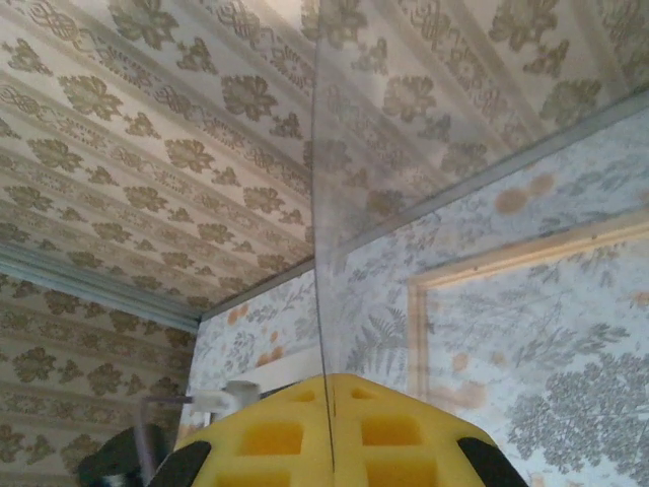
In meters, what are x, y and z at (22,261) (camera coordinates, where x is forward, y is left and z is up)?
(0.788, 0.614, -0.036)

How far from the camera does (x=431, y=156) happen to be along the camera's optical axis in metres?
0.551

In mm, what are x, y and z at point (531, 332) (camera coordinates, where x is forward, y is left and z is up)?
(418, -218, -95)

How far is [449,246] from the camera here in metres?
0.543

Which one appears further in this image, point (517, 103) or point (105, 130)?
point (105, 130)

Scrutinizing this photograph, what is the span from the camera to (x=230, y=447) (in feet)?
0.202

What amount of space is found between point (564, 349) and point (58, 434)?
872 millimetres

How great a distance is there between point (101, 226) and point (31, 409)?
0.371 meters

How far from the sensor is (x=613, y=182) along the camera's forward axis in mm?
423

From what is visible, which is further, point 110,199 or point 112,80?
point 110,199

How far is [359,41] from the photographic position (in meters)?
0.425

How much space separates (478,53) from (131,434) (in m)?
0.508

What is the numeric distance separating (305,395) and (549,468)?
389 mm

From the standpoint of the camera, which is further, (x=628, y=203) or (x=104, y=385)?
(x=104, y=385)

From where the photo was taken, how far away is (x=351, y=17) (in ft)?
1.321

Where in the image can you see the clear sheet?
[406, 152]

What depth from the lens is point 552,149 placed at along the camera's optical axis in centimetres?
49.2

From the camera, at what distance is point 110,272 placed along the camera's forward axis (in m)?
0.857
